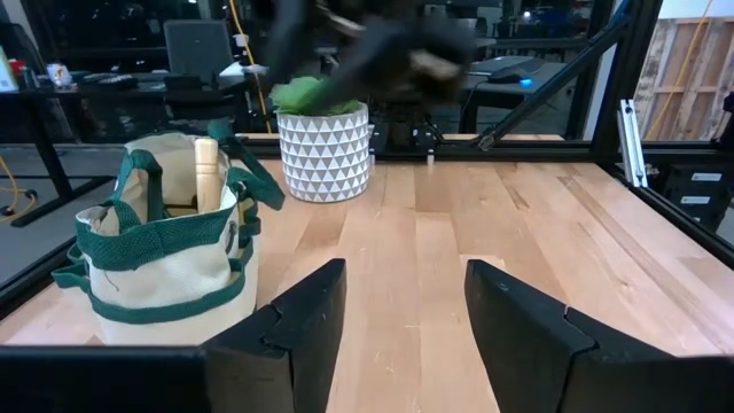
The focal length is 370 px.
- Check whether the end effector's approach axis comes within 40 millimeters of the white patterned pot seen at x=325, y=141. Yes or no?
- no
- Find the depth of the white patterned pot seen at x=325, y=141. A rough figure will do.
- 506 millimeters
